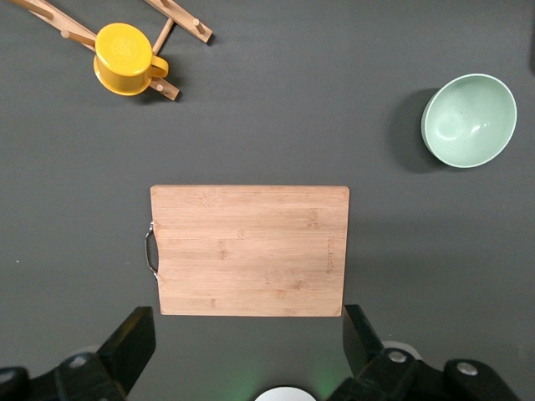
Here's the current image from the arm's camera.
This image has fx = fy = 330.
The estimated width of the wooden cutting board is 33.0 centimeters.
The straight-line distance between the mint-green bowl seen at (468,119) and the wooden cutting board seen at (251,248) is 41.4 centimeters.
Looking at the wooden cutting board and the yellow cup, the one further back is the wooden cutting board.
